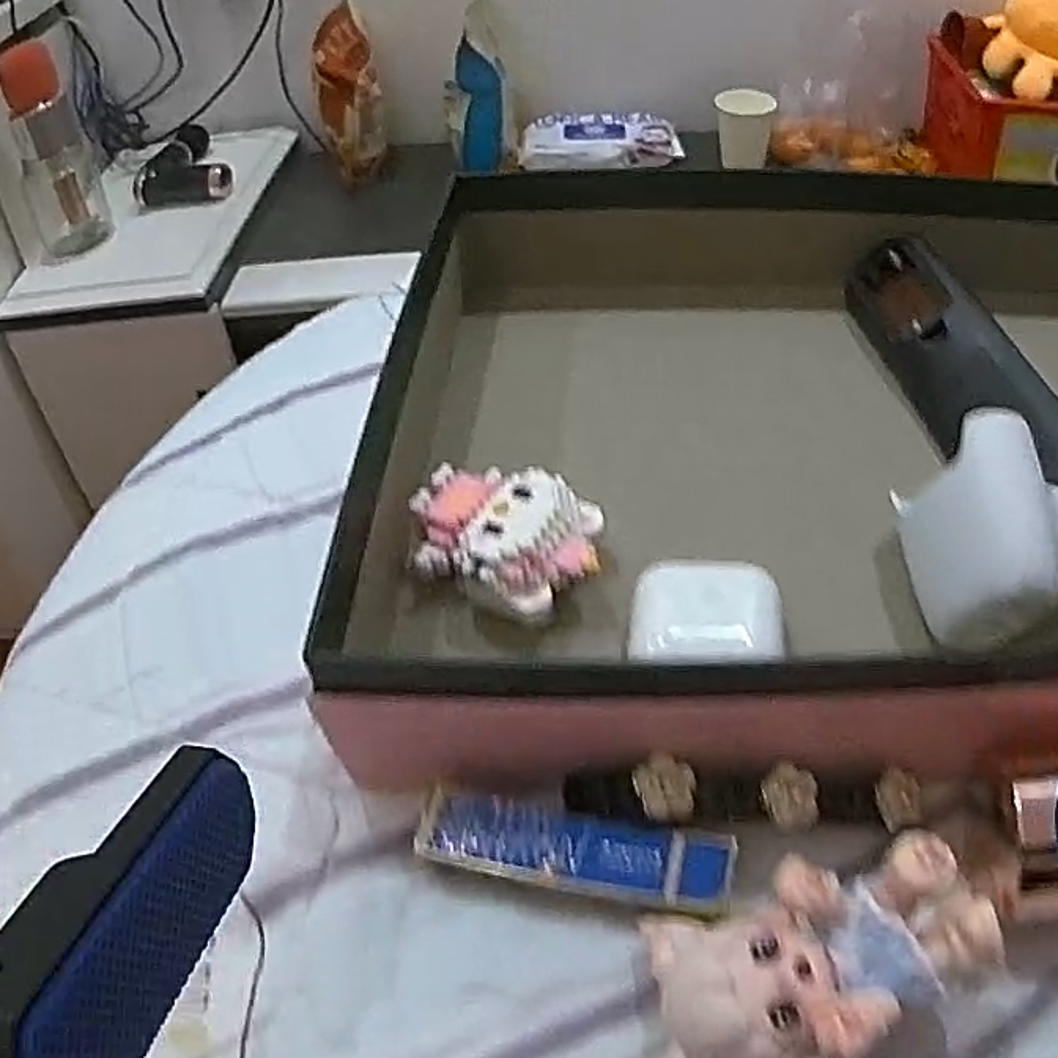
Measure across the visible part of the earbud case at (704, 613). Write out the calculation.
Real size ≈ 4.2 cm
Edges: (630, 613), (783, 613)
Apparent size = 783 - 630 = 153 px
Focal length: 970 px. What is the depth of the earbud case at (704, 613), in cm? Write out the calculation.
Depth = focal length × real size / apparent size = 970 × 4.2 / 153 = 26.6 cm
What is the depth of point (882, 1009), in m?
0.18
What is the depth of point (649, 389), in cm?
35.9
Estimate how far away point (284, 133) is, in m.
1.17
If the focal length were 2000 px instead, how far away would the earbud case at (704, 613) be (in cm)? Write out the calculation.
Depth = focal length × real size / apparent size = 2000 × 4.2 / 153 = 54.9 cm
